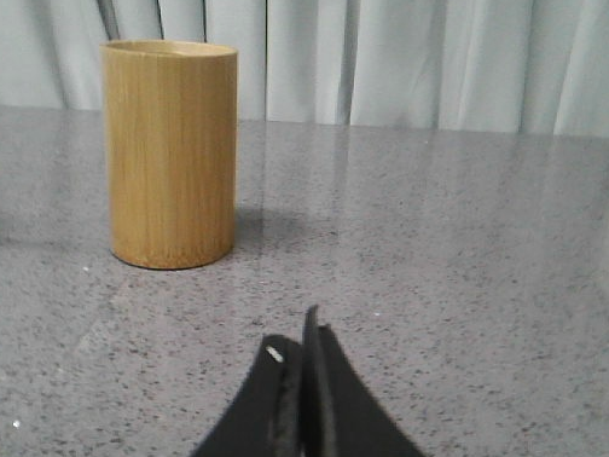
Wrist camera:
| greater camera distance (the spot at [568, 409], the spot at [187, 96]) | The spot at [187, 96] |
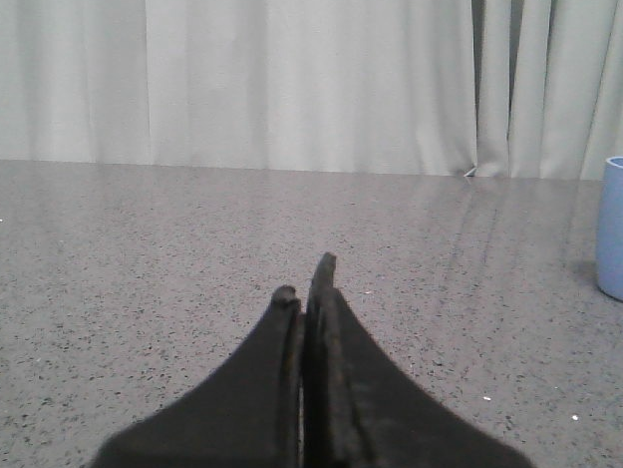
| greater camera distance (the spot at [14, 245], the spot at [335, 28]) | The spot at [335, 28] |
